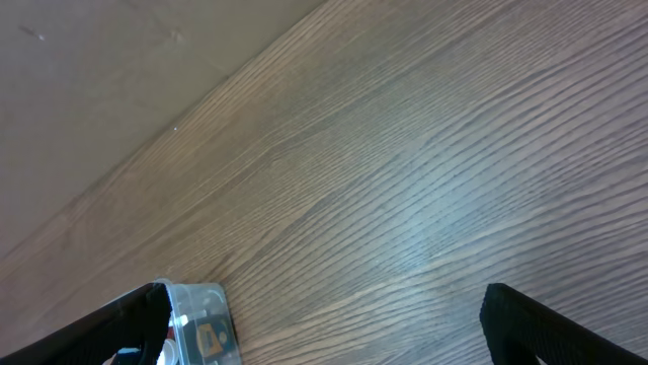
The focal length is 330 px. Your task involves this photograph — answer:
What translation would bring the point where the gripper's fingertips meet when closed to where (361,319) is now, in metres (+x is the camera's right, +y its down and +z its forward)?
(0.047, 0.122, 0.277)

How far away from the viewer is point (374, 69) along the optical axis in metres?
0.420

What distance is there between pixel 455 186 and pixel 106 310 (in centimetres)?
34.4

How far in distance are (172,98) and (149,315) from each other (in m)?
0.506

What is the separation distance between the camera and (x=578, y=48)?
33.0 centimetres

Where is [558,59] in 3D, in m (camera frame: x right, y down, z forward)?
(0.245, -0.125, 0.335)

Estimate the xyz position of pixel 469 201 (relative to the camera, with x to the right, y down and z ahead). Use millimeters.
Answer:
(157, 21, 347)

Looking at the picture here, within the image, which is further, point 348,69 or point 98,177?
point 98,177

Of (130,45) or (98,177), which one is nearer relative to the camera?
(130,45)

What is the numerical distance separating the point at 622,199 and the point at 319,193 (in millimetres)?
303

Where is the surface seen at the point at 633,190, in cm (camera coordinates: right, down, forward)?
(28.1, 0.8, 29.3)

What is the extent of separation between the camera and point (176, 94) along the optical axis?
519mm

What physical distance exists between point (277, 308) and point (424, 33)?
388 millimetres

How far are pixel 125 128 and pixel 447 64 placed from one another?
49.7cm

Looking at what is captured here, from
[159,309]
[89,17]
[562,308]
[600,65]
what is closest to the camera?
[159,309]

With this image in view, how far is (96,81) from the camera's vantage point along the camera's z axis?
1.467ft

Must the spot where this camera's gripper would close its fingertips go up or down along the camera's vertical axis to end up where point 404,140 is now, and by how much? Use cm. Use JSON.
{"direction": "up", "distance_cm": 8.3}

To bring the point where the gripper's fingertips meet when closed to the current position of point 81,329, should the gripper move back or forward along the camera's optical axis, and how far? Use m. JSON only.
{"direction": "back", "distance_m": 0.029}

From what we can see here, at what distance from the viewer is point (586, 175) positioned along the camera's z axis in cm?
30.9

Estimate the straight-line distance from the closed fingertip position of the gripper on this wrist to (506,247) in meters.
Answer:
0.297

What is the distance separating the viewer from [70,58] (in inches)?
16.01

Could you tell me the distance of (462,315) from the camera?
331mm

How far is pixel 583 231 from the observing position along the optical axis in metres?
0.302

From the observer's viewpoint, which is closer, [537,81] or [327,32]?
[537,81]

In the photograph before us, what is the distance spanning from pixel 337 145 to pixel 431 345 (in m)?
0.250

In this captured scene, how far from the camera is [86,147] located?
54.0 cm

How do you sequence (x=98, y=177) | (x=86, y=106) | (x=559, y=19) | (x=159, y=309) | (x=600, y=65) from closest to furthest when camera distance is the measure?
(x=159, y=309)
(x=600, y=65)
(x=559, y=19)
(x=86, y=106)
(x=98, y=177)
